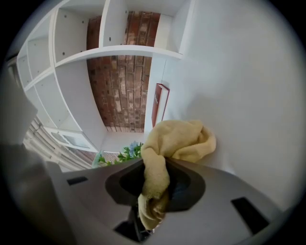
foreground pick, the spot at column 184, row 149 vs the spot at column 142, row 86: The spot at column 184, row 149.
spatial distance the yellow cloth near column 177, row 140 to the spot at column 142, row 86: 0.533 meters.
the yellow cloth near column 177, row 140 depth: 0.102 meters.
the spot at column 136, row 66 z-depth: 0.417 meters.
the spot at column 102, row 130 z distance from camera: 0.622 meters.
